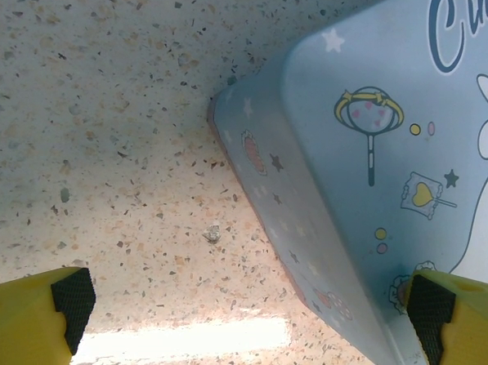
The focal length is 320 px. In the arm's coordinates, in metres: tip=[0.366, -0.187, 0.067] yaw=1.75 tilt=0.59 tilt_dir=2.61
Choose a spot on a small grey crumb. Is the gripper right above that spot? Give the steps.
Small grey crumb: pixel (212, 233)
Going straight down, the gripper lands at: (198, 239)
Error right in the picture: about 0.007 m
Error up in the picture: about 0.002 m
Picture right, in the arm's axes = (cos(yaw), sin(yaw)) = (cos(1.75), sin(1.75)) = (-0.178, 0.984)
Picture up, in the arm's axes = (-sin(yaw), cos(yaw)) = (-0.984, -0.178)
Move = error right * picture right + error up * picture up = 0.007 * (-0.178, 0.984) + 0.002 * (-0.984, -0.178) = (-0.003, 0.007) m
New position = tip + move = (0.366, -0.187) + (-0.003, 0.007) = (0.363, -0.180) m
Distance to move = sqrt((-0.003)^2 + 0.007^2) = 0.008 m
Lined up (within 0.02 m)? 0.008 < 0.02, so yes
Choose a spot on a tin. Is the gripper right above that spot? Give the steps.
Tin: pixel (364, 177)
Going straight down, the gripper lands at: (198, 239)
Error right in the picture: about 0.025 m
Error up in the picture: about 0.032 m
Picture right, in the arm's axes = (cos(yaw), sin(yaw)) = (cos(1.75), sin(1.75)) = (-0.178, 0.984)
Picture up, in the arm's axes = (-sin(yaw), cos(yaw)) = (-0.984, -0.178)
Move = error right * picture right + error up * picture up = 0.025 * (-0.178, 0.984) + 0.032 * (-0.984, -0.178) = (-0.036, 0.019) m
New position = tip + move = (0.366, -0.187) + (-0.036, 0.019) = (0.330, -0.168) m
Distance to move = sqrt((-0.036)^2 + 0.019^2) = 0.041 m
Lined up (within 0.02 m)? 0.041 >= 0.02, so no
